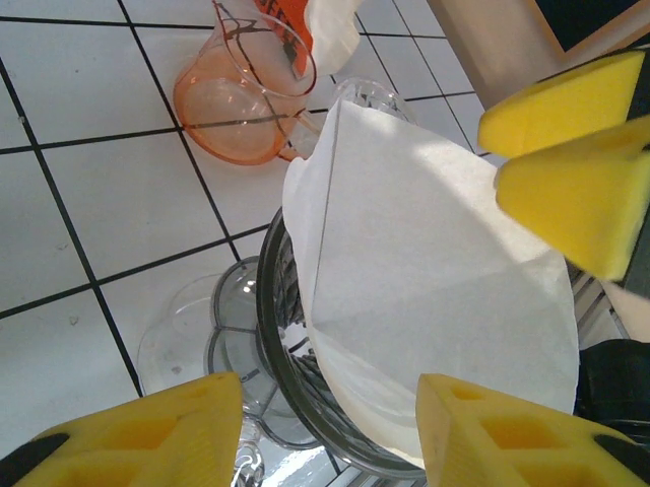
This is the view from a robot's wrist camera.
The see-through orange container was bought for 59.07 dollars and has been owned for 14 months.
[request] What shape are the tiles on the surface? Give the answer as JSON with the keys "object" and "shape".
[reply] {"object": "tiles", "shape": "square"}
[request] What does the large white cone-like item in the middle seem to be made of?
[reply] It seems to be made of thin paper.
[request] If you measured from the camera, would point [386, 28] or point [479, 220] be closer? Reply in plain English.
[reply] The nearer one is point [479, 220].
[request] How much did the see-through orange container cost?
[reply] 59.07 dollars
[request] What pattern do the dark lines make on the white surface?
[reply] They make a grid of crossing straight lines.
